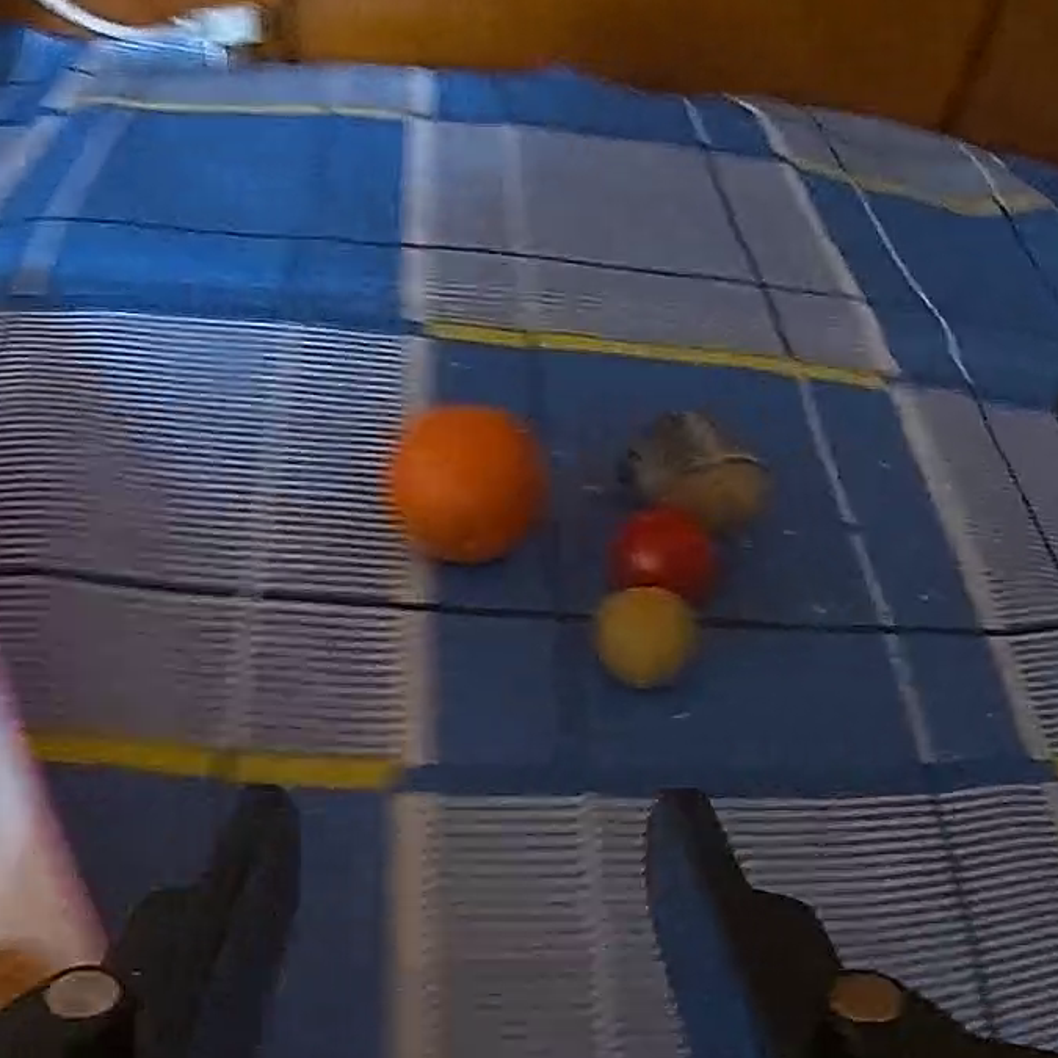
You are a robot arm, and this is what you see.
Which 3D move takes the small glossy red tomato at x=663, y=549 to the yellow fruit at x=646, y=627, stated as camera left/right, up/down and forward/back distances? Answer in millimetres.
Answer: 7 millimetres left / 18 millimetres down / 15 millimetres back.
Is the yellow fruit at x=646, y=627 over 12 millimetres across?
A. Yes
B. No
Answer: A. Yes
